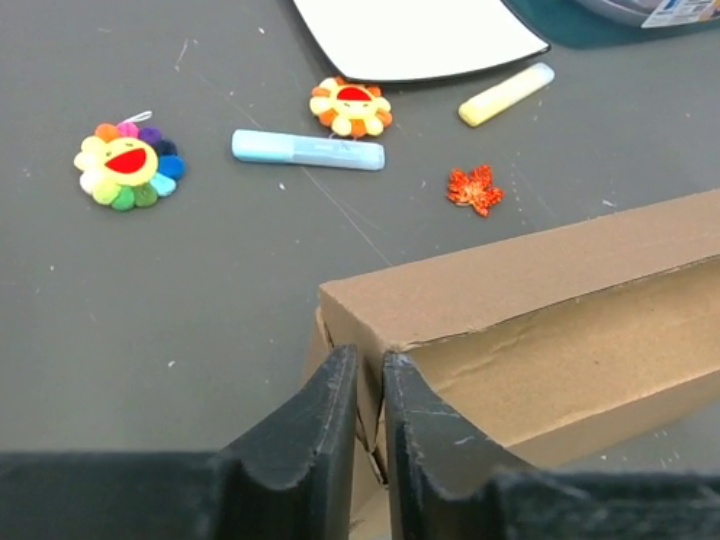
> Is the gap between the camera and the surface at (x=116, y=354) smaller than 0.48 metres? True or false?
true
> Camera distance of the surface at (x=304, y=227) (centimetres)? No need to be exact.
42 centimetres
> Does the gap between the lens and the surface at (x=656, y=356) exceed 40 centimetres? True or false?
false
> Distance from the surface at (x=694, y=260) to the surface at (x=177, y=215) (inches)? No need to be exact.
13 inches
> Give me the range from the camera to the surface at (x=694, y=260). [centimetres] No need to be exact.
18 centimetres
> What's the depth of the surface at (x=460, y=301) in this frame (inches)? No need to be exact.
6 inches
